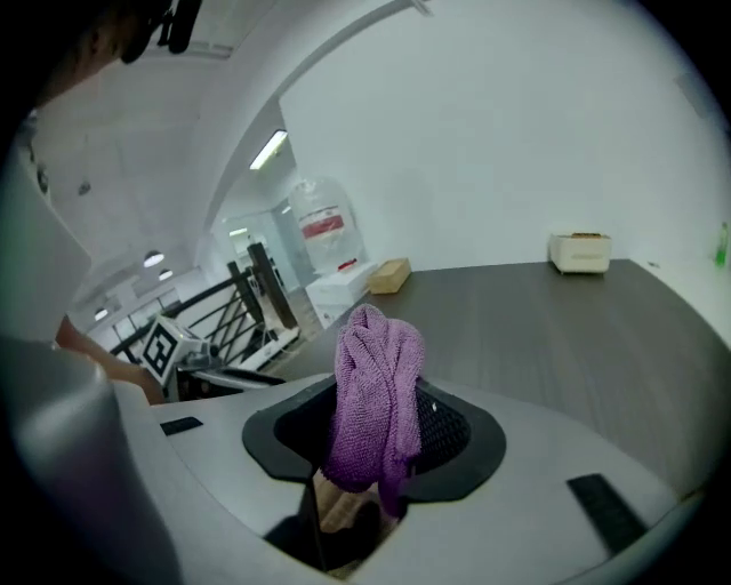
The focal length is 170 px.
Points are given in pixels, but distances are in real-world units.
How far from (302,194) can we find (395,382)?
808 mm

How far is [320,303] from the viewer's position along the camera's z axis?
33.33 inches

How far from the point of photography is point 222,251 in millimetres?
3017

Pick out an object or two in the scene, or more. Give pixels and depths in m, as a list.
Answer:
- bunched purple cloth [376, 394]: 0.076 m

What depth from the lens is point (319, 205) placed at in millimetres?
683

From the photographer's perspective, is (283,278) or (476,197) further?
(283,278)

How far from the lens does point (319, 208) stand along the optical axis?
2.241 ft

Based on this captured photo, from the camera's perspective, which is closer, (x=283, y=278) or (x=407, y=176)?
(x=407, y=176)

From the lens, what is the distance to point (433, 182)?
0.620 metres

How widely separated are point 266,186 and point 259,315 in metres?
3.088

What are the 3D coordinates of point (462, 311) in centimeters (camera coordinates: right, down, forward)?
(25.1, 6.0, 44.2)

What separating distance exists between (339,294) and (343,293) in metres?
0.022

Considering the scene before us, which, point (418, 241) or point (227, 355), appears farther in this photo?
point (227, 355)

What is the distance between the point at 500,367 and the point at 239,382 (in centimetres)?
40.0

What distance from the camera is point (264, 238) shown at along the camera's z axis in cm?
379.2

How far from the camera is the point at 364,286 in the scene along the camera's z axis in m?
0.815

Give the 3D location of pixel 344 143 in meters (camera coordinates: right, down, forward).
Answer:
(-0.134, -0.736, 0.708)

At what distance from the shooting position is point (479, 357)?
0.949 ft
